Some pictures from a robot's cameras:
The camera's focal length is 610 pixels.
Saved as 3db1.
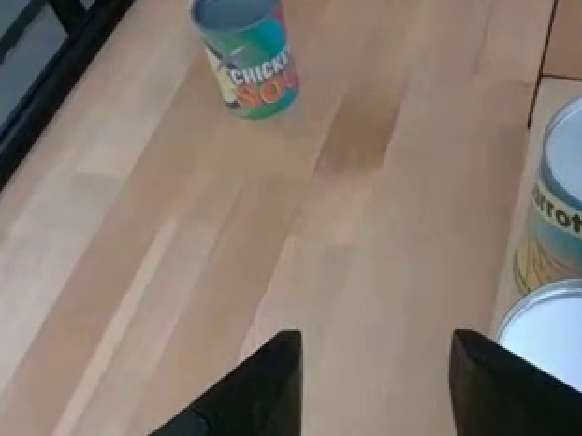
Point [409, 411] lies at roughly 33.7 cm from the camera.
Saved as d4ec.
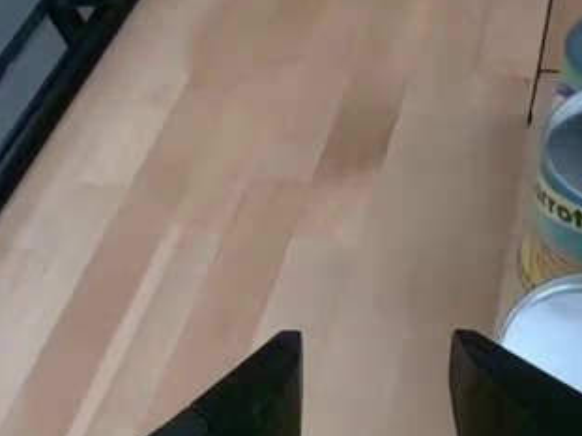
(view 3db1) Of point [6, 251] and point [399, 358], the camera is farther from point [6, 251].
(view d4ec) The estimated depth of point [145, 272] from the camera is 43.2 cm.
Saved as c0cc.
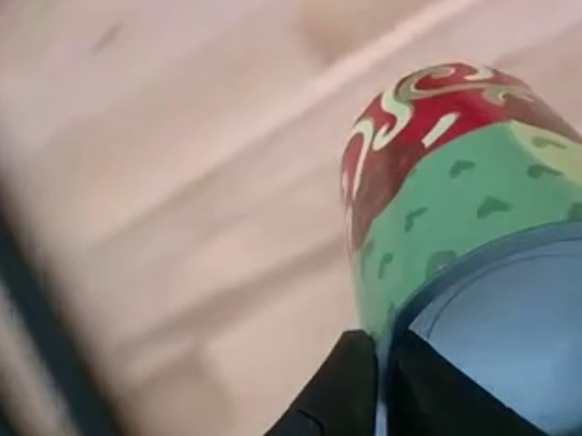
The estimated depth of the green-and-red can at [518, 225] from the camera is 9.6 cm.
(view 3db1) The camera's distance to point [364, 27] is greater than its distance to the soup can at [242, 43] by 10.1 cm.
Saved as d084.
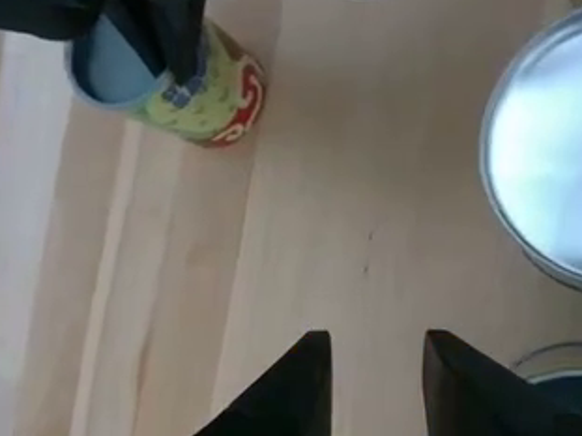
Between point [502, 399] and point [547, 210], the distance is 7.9 cm.
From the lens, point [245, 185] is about 34.0 cm away.
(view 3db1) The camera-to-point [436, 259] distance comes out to 38.9 cm.
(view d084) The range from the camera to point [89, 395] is 36.6 cm.
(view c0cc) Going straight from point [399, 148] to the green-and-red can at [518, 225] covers 4.3 cm.
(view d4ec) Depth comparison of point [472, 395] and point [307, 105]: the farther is point [307, 105].
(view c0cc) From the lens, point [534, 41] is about 31.2 cm away.
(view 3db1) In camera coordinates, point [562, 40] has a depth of 48.0 cm.
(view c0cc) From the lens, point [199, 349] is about 33.1 cm away.
